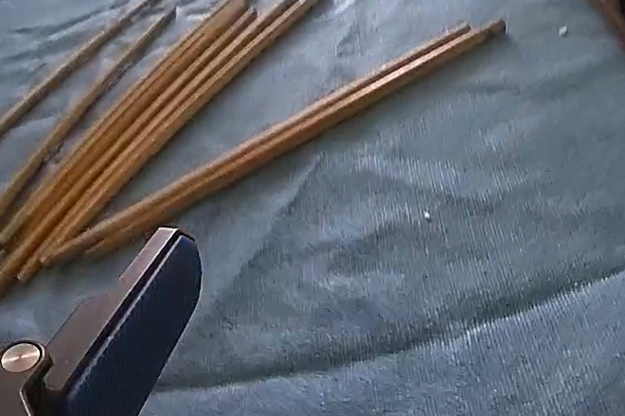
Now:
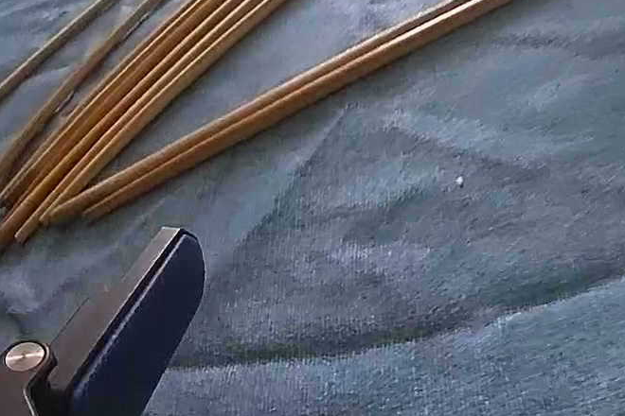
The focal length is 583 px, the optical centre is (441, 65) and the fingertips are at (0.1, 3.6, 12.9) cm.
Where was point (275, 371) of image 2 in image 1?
[274, 385]
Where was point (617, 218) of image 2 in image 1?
[567, 241]
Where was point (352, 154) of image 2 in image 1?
[329, 195]
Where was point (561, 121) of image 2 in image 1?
[514, 158]
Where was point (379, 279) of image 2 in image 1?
[361, 302]
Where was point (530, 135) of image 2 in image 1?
[488, 172]
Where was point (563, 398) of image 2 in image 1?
[528, 393]
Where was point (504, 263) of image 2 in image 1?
[470, 283]
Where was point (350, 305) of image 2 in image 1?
[338, 326]
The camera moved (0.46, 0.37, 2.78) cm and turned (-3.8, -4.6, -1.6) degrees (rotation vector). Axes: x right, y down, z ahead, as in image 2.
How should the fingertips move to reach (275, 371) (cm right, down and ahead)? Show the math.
In image 1: (274, 385)
Lens distortion: too large to triangulate
Depth ≈ 14.5 cm
Right of the camera ≈ -4.8 cm
Down from the camera ≈ 8.7 cm
Offset = (right, down, depth) − fingertips = (-4.8, 8.7, 14.5) − (0.1, 3.6, 12.9) = (-4.9, 5.1, 1.6) cm
Between the fingers? no
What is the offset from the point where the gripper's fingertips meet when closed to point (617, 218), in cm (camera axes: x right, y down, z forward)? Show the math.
In image 1: (567, 241)
Lens distortion: large, but it mostly cancels out here
With the camera's turn undone = (567, 241) rotated by (3.8, 4.6, 1.6) degrees = (610, 207)
Disparity in y = 207 − 218 = -11 px
Pixels from centre = 207 − 65 = 142 px
Depth = (focal length × move down − pixels from centre × move ahead) ÷ disparity = (583 × 0.37 − 142 × 2.78) ÷ (-11) = (215.71 − 394.76) ÷ (-11) = -179.05 ÷ (-11) = 16.3 cm
Right of the camera ≈ 5.2 cm
Down from the camera ≈ 4.5 cm
Offset = (right, down, depth) − fingertips = (5.2, 4.5, 16.3) − (0.1, 3.6, 12.9) = (5.1, 0.9, 3.4) cm
Between the fingers? no
